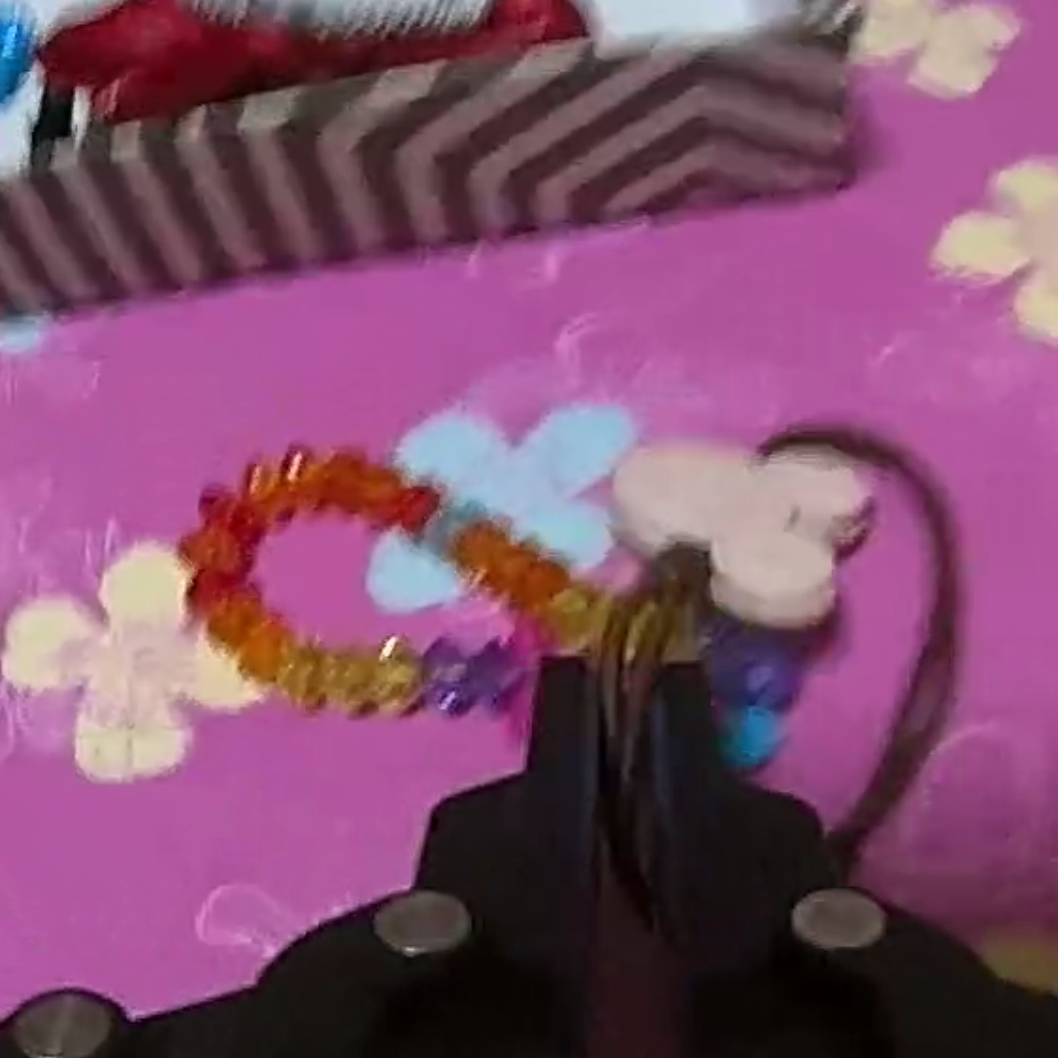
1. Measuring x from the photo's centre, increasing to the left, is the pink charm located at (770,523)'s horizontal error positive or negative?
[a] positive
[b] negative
b
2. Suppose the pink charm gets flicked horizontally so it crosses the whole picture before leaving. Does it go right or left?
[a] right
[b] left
b
